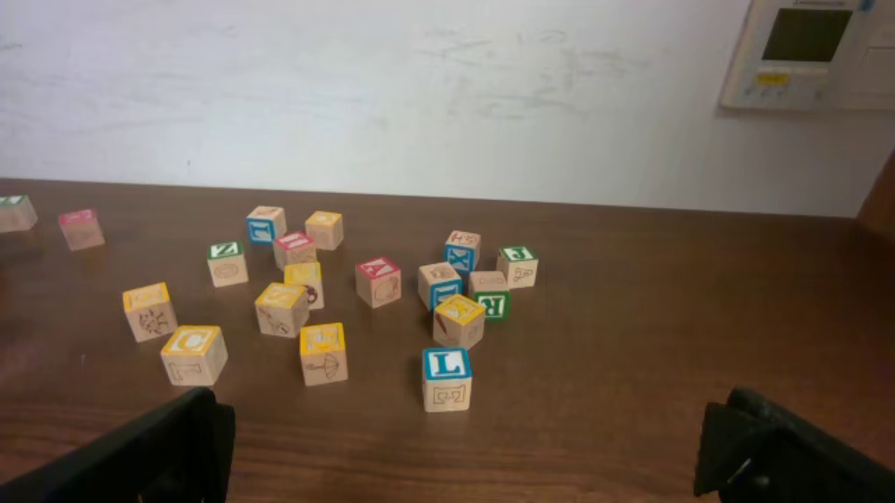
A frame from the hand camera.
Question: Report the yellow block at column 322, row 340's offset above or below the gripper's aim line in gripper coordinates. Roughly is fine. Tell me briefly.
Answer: Move the gripper 5 inches down.

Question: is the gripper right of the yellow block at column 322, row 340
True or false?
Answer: True.

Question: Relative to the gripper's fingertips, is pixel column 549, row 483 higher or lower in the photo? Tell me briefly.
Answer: Pixel column 549, row 483 is lower in the photo.

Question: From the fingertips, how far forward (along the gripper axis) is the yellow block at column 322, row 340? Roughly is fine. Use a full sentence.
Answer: Along where the gripper points, the separation between its tips and the yellow block at column 322, row 340 is 8 inches.

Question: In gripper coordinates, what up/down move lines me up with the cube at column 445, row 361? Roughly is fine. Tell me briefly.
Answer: Move the gripper 5 inches down.

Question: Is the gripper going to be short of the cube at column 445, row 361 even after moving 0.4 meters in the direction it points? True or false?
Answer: False.

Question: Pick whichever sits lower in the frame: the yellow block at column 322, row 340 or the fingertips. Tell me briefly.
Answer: The fingertips are lower in the frame.

